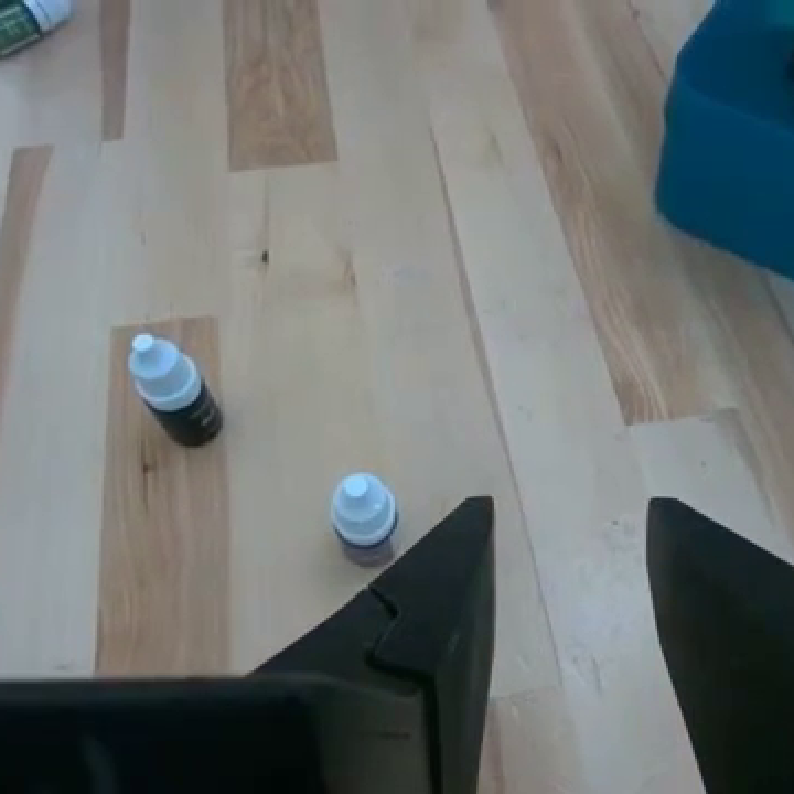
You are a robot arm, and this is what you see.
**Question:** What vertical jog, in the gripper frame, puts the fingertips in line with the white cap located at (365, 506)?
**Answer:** down by 4 centimeters

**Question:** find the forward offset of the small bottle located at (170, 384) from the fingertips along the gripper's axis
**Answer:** 11 centimeters

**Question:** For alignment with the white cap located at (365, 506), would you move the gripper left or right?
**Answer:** left

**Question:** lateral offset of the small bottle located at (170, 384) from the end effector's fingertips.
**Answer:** left by 11 centimeters

